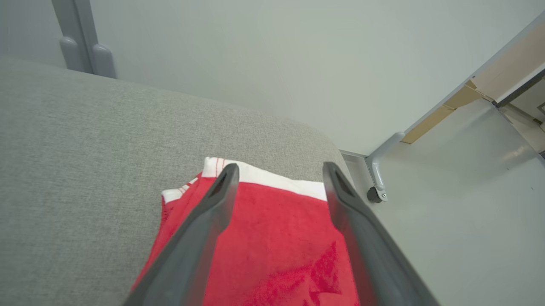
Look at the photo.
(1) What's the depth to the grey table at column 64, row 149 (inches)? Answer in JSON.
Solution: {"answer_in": 7.6}
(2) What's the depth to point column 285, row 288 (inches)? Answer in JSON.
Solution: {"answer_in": 6.9}
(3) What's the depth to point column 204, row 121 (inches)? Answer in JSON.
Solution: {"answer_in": 11.4}
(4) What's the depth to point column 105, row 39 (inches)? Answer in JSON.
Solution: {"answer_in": 18.5}
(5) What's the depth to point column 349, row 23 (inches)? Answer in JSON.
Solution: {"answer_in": 19.2}
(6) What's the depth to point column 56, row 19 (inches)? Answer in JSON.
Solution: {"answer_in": 16.7}
